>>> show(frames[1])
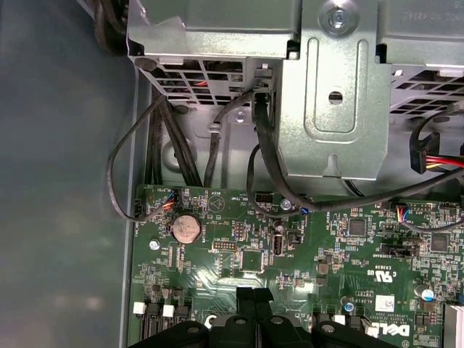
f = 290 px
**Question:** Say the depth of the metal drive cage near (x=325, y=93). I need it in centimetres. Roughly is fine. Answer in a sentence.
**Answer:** The metal drive cage near (x=325, y=93) lies at roughly 13 centimetres from the camera.

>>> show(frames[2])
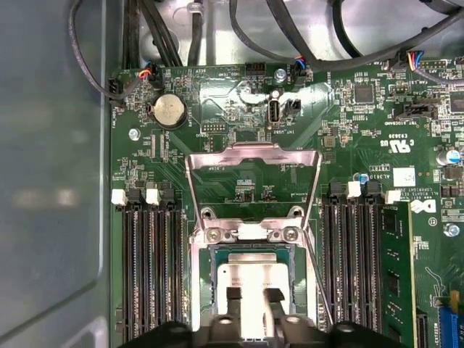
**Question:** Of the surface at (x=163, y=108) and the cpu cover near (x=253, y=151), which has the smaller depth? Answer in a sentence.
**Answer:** Of the surface at (x=163, y=108) and the cpu cover near (x=253, y=151), the one in front from the camera's view is the cpu cover near (x=253, y=151).

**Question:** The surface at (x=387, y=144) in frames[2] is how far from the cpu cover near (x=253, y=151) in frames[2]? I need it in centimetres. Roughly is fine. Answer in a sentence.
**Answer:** From the cpu cover near (x=253, y=151) in frames[2] to the surface at (x=387, y=144) in frames[2] it is 10 centimetres.

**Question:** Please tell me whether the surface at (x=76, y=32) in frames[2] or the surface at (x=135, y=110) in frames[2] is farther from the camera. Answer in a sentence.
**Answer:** Of the surface at (x=76, y=32) in frames[2] and the surface at (x=135, y=110) in frames[2], the more remote from the camera is the surface at (x=135, y=110) in frames[2].

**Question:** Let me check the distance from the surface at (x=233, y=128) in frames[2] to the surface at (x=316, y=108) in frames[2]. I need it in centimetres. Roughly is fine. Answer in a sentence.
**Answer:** As the crow flies, the surface at (x=233, y=128) in frames[2] to the surface at (x=316, y=108) in frames[2] is 5 centimetres.

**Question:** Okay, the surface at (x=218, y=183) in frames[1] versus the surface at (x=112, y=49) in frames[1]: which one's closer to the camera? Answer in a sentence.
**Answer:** Comparing the surface at (x=218, y=183) in frames[1] and the surface at (x=112, y=49) in frames[1], the smaller distance from the camera belongs to the surface at (x=112, y=49) in frames[1].

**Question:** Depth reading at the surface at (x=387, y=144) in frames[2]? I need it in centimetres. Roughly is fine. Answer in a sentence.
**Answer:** The surface at (x=387, y=144) in frames[2] appears at a camera distance of 18 centimetres.

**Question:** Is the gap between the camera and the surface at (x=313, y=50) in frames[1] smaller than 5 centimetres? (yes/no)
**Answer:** No.

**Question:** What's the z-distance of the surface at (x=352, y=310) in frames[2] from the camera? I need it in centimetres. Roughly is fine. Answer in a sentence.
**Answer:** From the lens, the surface at (x=352, y=310) in frames[2] is about 17 centimetres away.

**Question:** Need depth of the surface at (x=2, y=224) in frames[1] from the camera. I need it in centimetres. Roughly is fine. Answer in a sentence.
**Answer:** The surface at (x=2, y=224) in frames[1] lies at roughly 10 centimetres from the camera.

